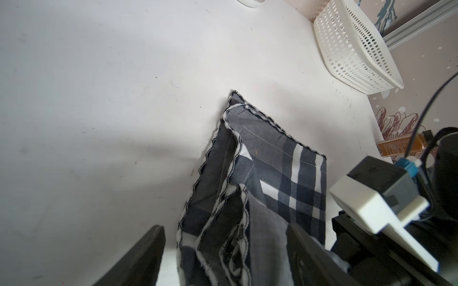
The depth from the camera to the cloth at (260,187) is 0.19 m.
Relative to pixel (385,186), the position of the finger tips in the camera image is lower.
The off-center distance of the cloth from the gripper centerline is 0.04 m to the right.
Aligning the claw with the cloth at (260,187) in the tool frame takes 0.04 m to the right and 0.04 m down.
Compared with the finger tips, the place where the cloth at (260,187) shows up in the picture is higher.
